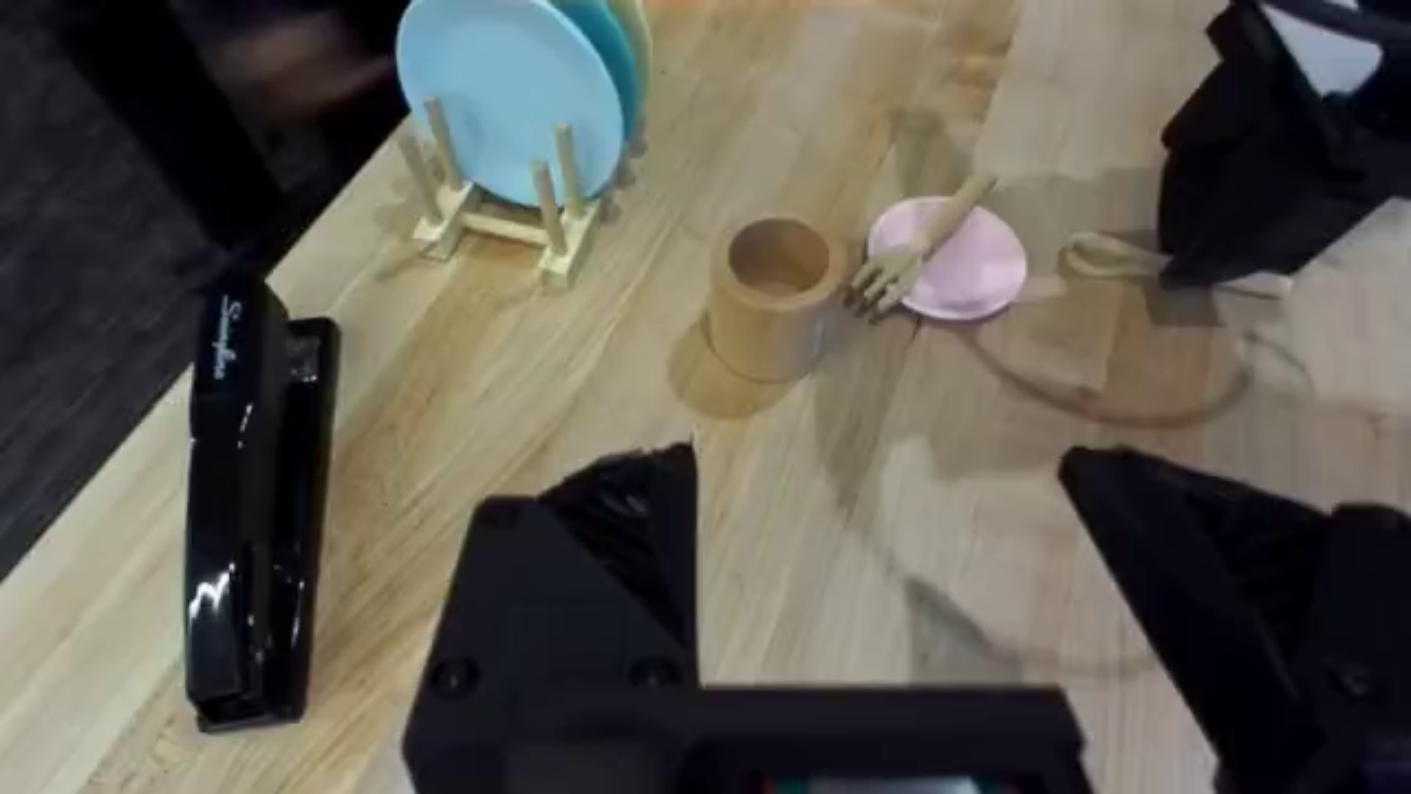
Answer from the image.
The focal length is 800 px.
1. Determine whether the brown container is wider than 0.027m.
Yes
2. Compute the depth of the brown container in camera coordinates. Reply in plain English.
The z-distance from the camera to the brown container is 0.38m.
